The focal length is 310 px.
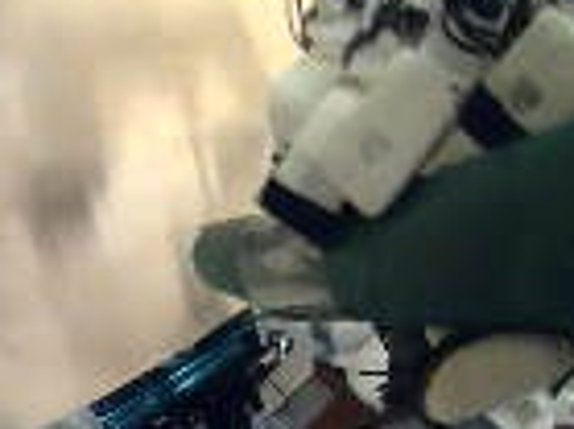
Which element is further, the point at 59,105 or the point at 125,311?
the point at 125,311

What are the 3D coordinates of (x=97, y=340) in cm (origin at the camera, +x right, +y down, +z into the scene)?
(-23.3, 16.3, 34.4)

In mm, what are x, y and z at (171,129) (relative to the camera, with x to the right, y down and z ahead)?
(-156, -109, 388)

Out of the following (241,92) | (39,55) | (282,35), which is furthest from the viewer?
(282,35)

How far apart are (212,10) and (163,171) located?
0.258 metres

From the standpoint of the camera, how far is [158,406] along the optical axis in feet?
1.509

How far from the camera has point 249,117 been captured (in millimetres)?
483

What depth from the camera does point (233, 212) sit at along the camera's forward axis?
48.2 cm

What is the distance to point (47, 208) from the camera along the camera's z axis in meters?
0.291

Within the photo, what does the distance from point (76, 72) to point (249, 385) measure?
2.084ft

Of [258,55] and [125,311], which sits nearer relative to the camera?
[125,311]

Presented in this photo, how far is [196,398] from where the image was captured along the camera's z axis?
513 mm

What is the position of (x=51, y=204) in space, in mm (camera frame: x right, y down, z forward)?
(-258, -1, 295)

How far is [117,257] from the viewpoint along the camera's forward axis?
1.173ft

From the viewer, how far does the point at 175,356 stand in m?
0.480

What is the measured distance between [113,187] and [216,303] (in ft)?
0.762

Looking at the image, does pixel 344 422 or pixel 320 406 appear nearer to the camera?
pixel 344 422

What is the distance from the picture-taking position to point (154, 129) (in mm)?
371

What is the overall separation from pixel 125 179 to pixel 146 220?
0.193 feet

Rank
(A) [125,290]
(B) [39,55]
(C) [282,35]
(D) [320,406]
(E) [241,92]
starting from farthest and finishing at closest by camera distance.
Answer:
(D) [320,406], (C) [282,35], (E) [241,92], (A) [125,290], (B) [39,55]

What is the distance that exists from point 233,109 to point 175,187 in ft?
0.502

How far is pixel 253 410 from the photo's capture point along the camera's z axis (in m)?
0.660

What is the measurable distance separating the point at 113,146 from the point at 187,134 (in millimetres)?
105
